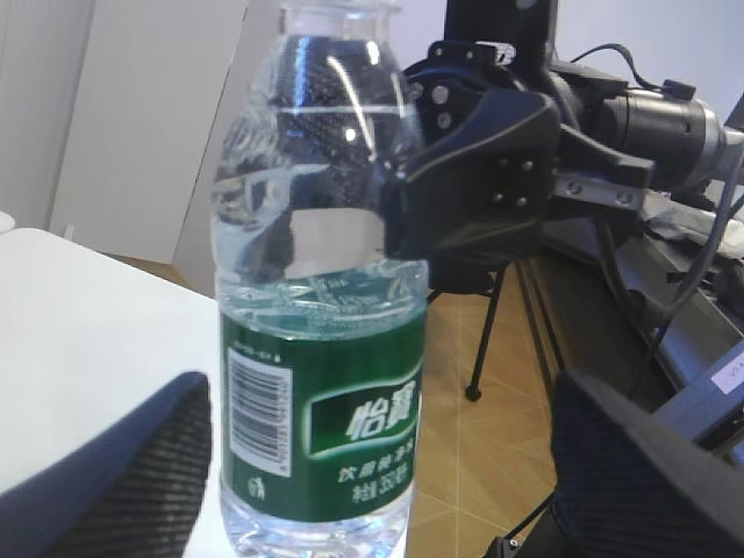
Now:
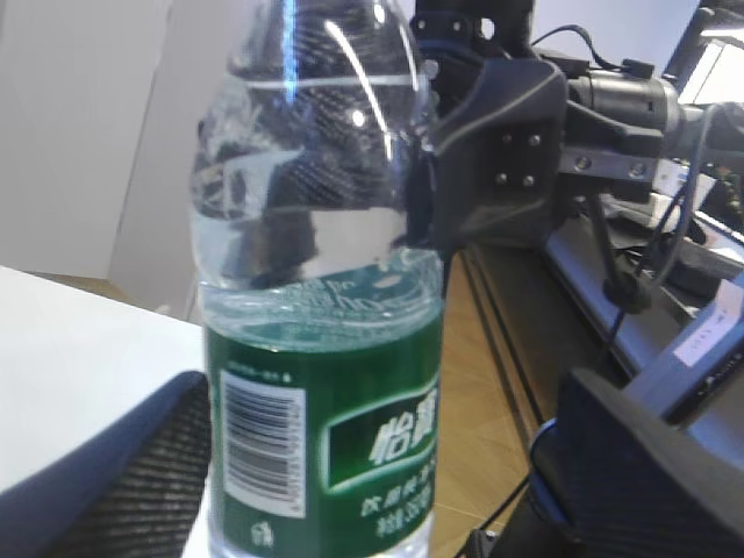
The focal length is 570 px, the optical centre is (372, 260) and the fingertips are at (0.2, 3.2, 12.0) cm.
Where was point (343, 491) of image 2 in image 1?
[323, 458]
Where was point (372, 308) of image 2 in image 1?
[357, 305]
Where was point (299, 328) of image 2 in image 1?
[292, 318]
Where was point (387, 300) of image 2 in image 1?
[372, 299]
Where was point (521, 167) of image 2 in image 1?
[515, 190]
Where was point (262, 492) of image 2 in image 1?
[257, 452]
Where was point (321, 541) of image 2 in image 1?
[301, 500]
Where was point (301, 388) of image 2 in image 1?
[289, 368]
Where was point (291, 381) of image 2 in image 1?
[280, 362]
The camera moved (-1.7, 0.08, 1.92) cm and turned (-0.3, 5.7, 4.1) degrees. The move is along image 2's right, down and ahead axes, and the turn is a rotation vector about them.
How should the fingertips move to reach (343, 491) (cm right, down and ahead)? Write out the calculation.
In image 1: (323, 458)
Lens distortion: small
Corrected for the turn = (323, 458) rotated by (0.3, -5.7, -4.1) degrees = (280, 462)
Disparity in x = 280 - 343 = -63 px
Pixels from centre = 280 - 372 = -92 px
Depth = (focal length * move right - pixels from centre * move ahead) / disparity = (570 * (-1.7) - (-92) * 1.92) / (-63) = (-969 - (-176.64)) / (-63) = -792.36 / (-63) = 12.6 cm
Right of the camera = (x - centre x) * depth / focal length = (343 - 372) * 12.6 / 570 = -0.6 cm
Down from the camera = (y - centre y) * depth / focal length = (491 - 260) * 12.6 / 570 = 5.1 cm
From the fingertips = (right, down, depth) - fingertips = (-0.6, 5.1, 12.6) - (0.2, 3.2, 12.0) = (-0.8, 1.9, 0.6) cm
If I closed now, would that point be between the fingertips? no
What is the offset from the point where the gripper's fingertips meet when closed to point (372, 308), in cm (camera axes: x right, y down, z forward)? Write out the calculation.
In image 1: (357, 305)
Lens distortion: small
Corrected for the turn = (357, 305) rotated by (0.3, -5.7, -4.1) degrees = (303, 305)
Disparity in x = 303 - 372 = -69 px
Pixels from centre = 303 - 372 = -69 px
Depth = (focal length * move right - pixels from centre * move ahead) / disparity = (570 * (-1.7) - (-69) * 1.92) / (-69) = (-969 - (-132.48)) / (-69) = -836.52 / (-69) = 12.1 cm
Right of the camera = (x - centre x) * depth / focal length = (372 - 372) * 12.1 / 570 = 0.0 cm
Down from the camera = (y - centre y) * depth / focal length = (308 - 260) * 12.1 / 570 = 1.0 cm
From the fingertips = (right, down, depth) - fingertips = (0.0, 1.0, 12.1) - (0.2, 3.2, 12.0) = (-0.2, -2.2, 0.1) cm
If I closed now, would that point be between the fingertips? no
